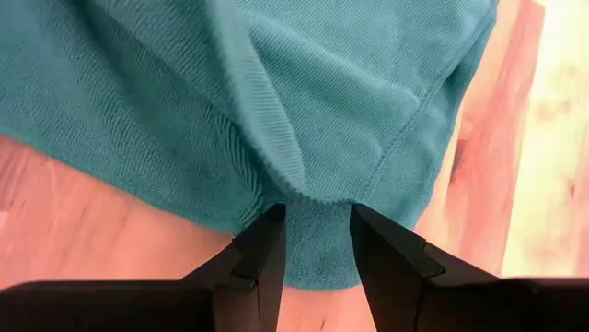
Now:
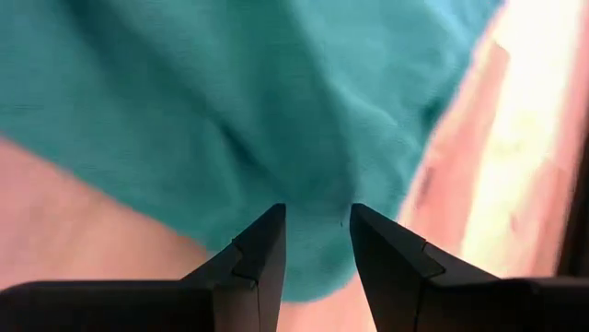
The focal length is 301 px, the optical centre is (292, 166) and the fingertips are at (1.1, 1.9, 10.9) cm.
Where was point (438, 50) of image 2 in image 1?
[456, 14]
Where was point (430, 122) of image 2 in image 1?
[455, 92]
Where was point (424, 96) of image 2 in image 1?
[445, 63]
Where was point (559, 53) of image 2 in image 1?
out of view
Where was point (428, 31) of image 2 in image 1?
out of view
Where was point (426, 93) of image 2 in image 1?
[447, 60]
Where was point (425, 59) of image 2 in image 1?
[442, 25]
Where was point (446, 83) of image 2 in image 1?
[469, 47]
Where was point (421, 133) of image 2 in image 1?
[448, 104]
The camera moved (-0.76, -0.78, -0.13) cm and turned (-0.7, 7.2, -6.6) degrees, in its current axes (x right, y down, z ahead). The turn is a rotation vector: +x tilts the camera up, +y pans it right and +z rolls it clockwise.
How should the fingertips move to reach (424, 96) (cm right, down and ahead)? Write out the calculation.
In image 1: (445, 63)
Lens distortion: small
With the camera's turn undone = (445, 63) rotated by (0.7, -7.2, 6.6) degrees = (411, 80)
Parallax in y = 80 − 96 = -16 px
Pixels from centre = 80 − 166 = -86 px
Depth = (focal length × move down − pixels from centre × move ahead) / parallax = (301 × (-0.78) − (-86) × (-0.13)) / (-16) = (-234.78 − 11.18) / (-16) = -245.96 / (-16) = 15.4 cm
Right of the camera = (x − centre x) × depth / focal length = (424 − 292) × 15.4 / 301 = 6.8 cm
Down from the camera = (y − centre y) × depth / focal length = (96 − 166) × 15.4 / 301 = -3.6 cm
Offset = (right, down, depth) − fingertips = (6.8, -3.6, 15.4) − (1.1, 1.9, 10.9) = (5.7, -5.5, 4.5) cm
If I closed now, would that point be between the fingertips? no
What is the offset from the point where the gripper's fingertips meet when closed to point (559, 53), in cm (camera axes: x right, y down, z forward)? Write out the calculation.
In image 1: out of view, so can't triangulate
Depth ≈ 23.1 cm
Right of the camera ≈ 20.8 cm
Down from the camera ≈ -8.8 cm
Offset = (right, down, depth) − fingertips = (20.8, -8.8, 23.1) − (1.1, 1.9, 10.9) = (19.7, -10.7, 12.2) cm
If I closed now, would that point be between the fingertips? no
